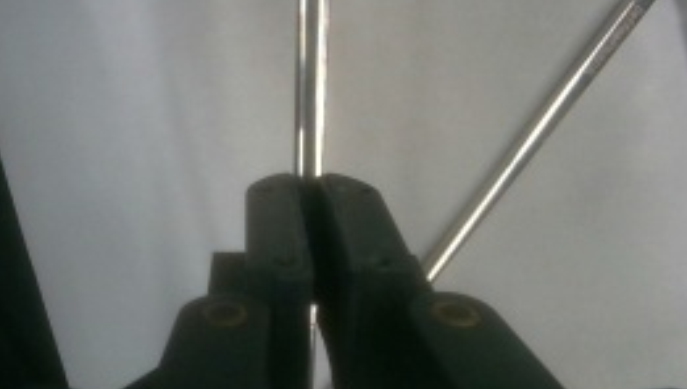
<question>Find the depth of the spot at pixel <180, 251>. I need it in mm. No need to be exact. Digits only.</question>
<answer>169</answer>
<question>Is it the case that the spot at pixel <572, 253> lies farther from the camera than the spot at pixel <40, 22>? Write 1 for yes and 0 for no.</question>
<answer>1</answer>
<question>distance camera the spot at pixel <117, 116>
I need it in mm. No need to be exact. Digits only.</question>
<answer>162</answer>
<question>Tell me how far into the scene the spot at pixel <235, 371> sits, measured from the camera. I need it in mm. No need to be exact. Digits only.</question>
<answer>58</answer>
